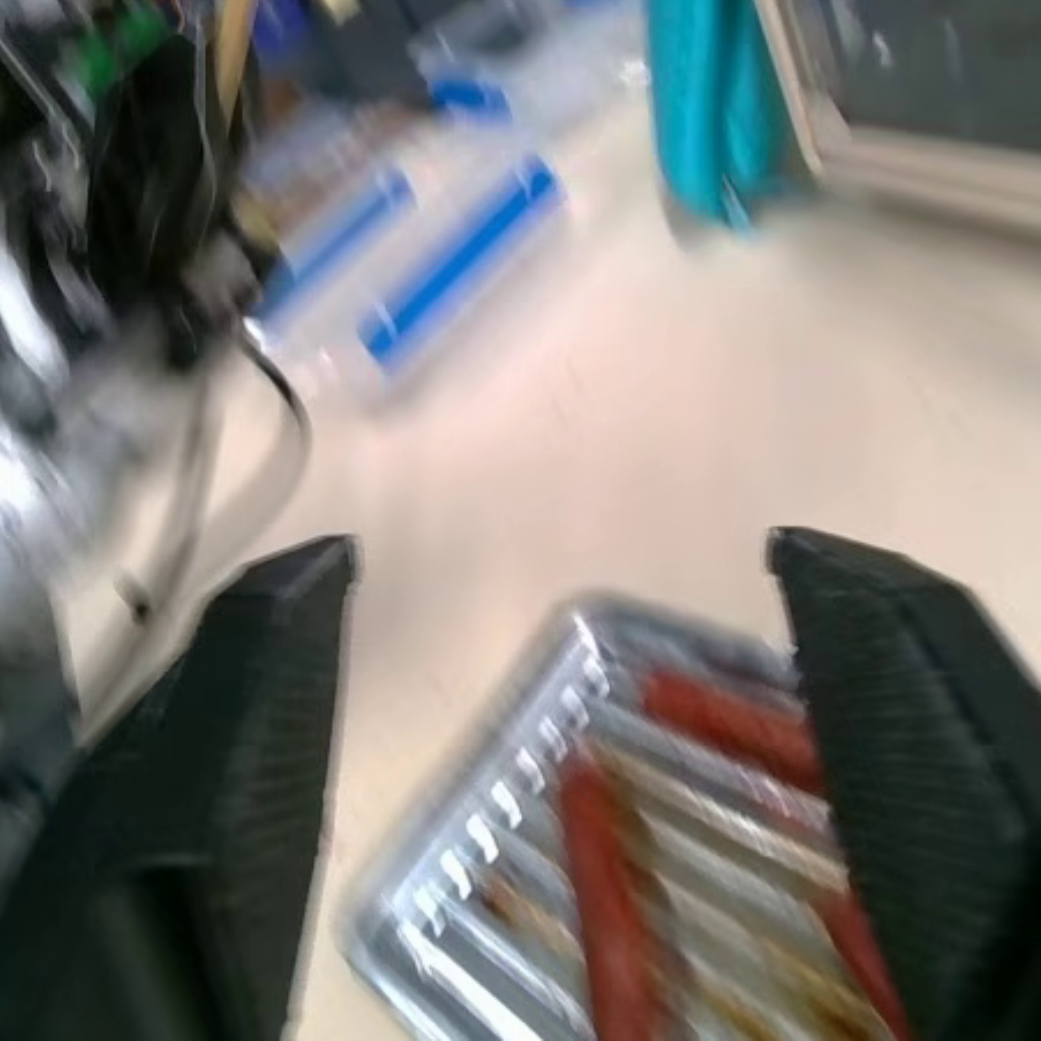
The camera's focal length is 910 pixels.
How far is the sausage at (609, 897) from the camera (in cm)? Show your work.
Physical size: about 1.6 cm
Edges: (578, 903), (637, 893)
Size in pixels = sqrt((637 - 578)^2 + (903 - 893)^2) = 60 px
Depth = focal length * physical size / size in pixels = 910 * 1.6 / 60 = 24.3 cm
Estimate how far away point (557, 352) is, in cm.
50.1
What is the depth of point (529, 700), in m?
0.328
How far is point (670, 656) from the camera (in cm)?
31.0
